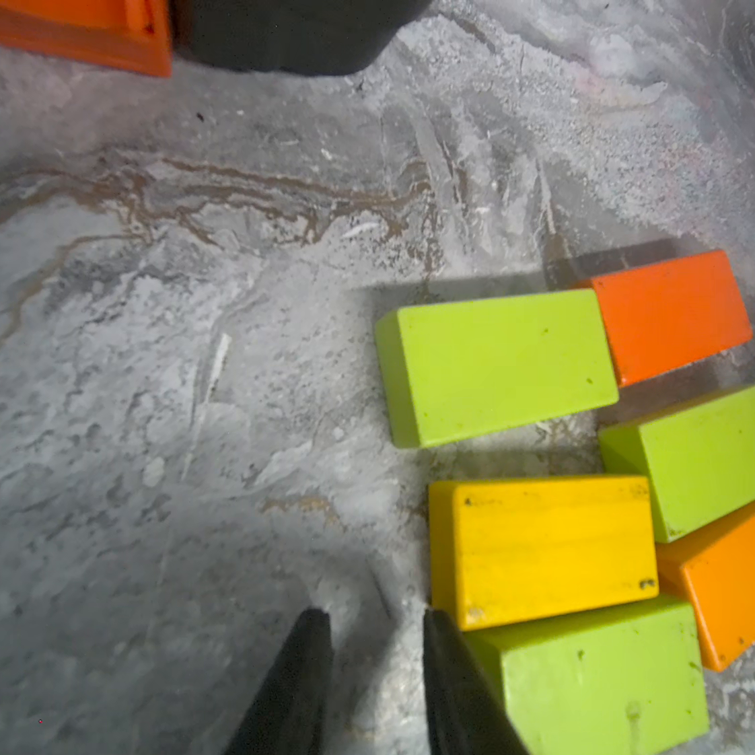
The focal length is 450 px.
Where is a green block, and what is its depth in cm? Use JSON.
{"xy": [488, 365], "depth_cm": 10.4}
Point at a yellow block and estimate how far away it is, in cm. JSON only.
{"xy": [542, 548], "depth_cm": 10.0}
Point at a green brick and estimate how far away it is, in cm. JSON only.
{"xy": [595, 679], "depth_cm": 9.6}
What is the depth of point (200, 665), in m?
0.085
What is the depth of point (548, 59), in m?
0.143
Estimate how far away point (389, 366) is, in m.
0.103
